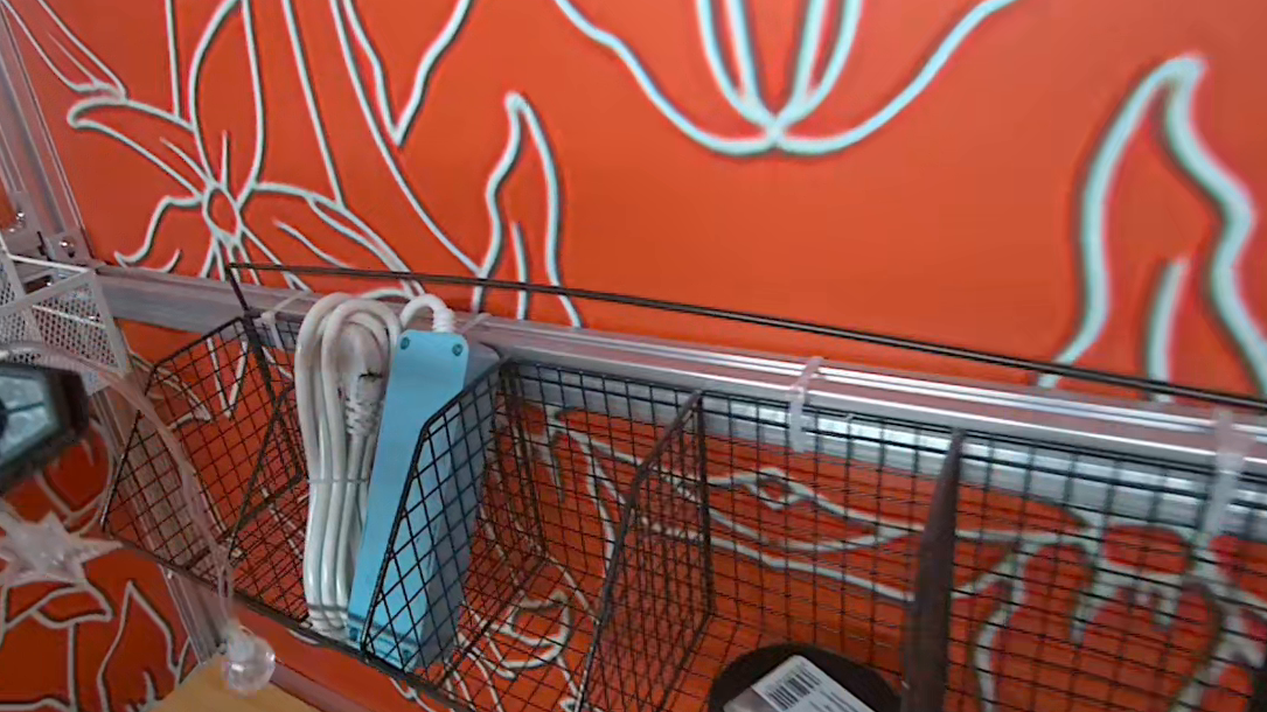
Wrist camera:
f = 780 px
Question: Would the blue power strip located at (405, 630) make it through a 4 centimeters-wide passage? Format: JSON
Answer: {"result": false}

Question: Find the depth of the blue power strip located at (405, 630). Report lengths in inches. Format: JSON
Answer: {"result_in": 15.4}

